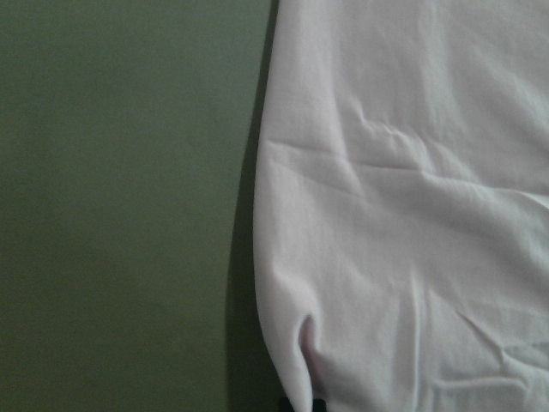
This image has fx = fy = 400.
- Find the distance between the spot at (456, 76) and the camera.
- 7.6 in
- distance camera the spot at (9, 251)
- 5.8 in
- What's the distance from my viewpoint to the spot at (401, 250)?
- 6.9 in
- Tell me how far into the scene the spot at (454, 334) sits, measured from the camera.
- 6.9 in
